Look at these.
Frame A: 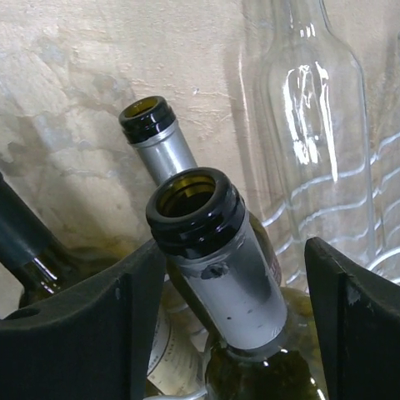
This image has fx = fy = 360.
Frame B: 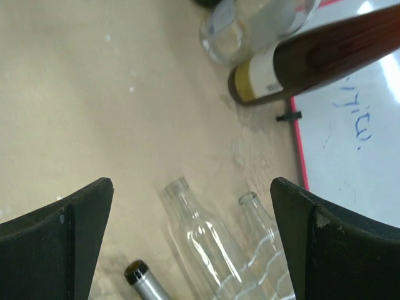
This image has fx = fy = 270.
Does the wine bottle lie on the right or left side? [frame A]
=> right
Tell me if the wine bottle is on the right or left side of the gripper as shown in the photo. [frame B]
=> right
